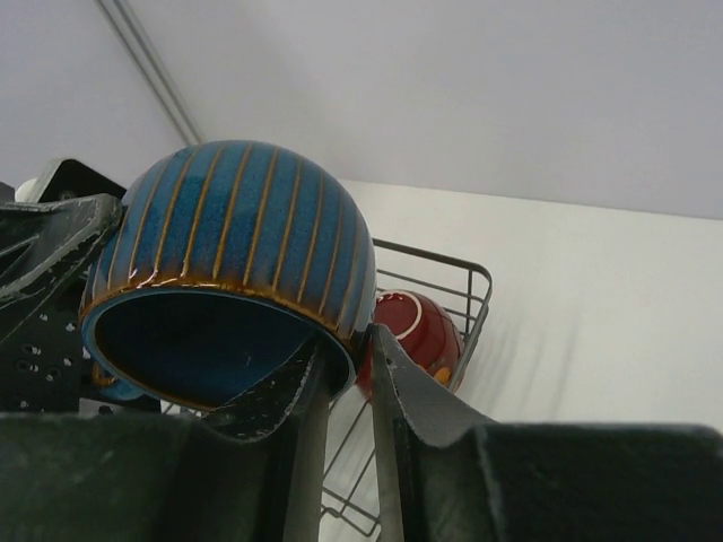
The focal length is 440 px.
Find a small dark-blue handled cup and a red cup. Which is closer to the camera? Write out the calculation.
Small dark-blue handled cup: pixel (240, 254), depth ≈ 10.8 cm
Red cup: pixel (420, 324), depth ≈ 37.0 cm
Compare the depths: 10.8 < 37.0
Answer: small dark-blue handled cup
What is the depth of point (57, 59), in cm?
60.0
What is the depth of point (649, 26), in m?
0.383
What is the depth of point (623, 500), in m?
0.031
